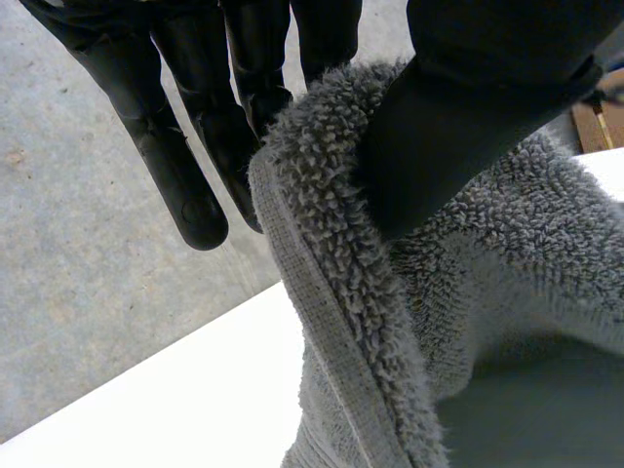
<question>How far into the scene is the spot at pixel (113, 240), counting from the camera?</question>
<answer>Approximately 689 millimeters.</answer>
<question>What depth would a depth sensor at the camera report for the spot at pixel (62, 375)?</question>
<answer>Estimated at 654 millimeters.</answer>
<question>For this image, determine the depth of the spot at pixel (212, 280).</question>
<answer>I'd say 765 millimeters.</answer>
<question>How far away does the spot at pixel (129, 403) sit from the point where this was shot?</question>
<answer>556 millimeters or so.</answer>
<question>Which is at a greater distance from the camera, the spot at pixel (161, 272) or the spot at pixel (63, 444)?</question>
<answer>The spot at pixel (161, 272), I'd say.</answer>
